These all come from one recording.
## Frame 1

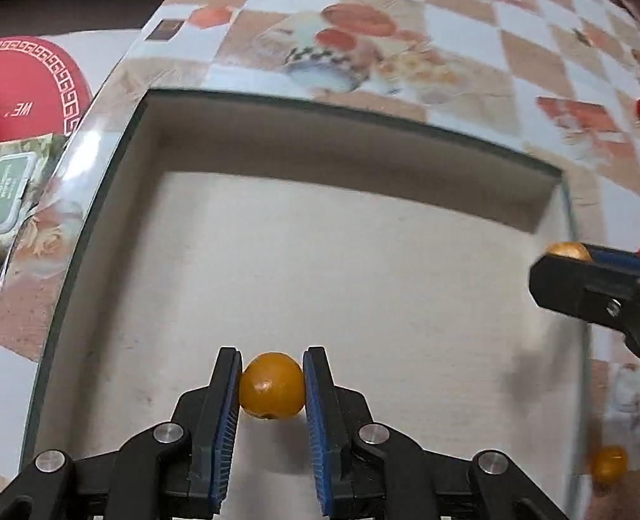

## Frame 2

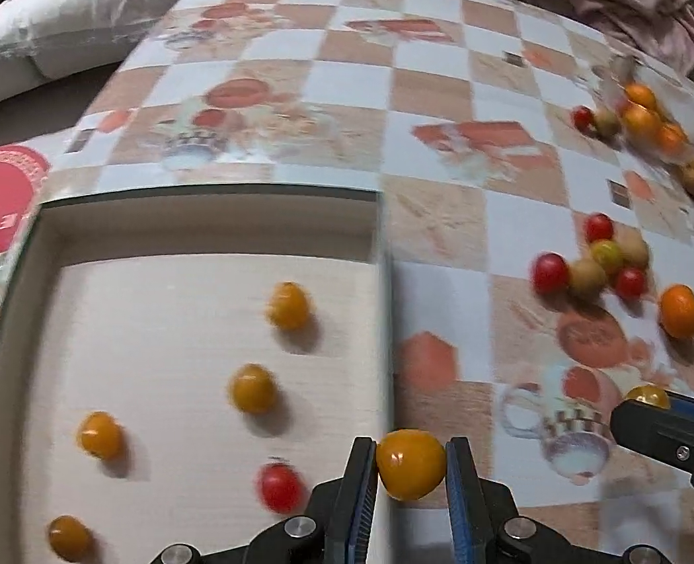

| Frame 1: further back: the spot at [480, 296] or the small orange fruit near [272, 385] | The spot at [480, 296]. |
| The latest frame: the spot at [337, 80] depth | 11.8 inches. |
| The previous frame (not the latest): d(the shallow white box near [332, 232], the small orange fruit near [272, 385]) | 3.3 inches. |
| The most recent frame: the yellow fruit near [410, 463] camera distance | 4.1 inches. |
